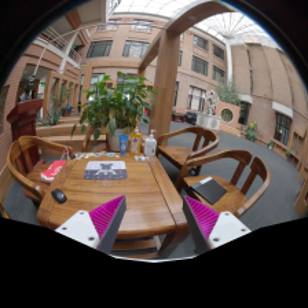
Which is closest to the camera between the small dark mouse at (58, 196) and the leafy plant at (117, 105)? the small dark mouse
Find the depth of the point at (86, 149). 108.9 cm
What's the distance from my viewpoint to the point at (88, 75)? 351.8 cm
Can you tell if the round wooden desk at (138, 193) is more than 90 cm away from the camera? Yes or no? no
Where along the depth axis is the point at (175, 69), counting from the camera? 160.9 cm
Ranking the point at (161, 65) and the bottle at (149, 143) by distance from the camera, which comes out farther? the point at (161, 65)
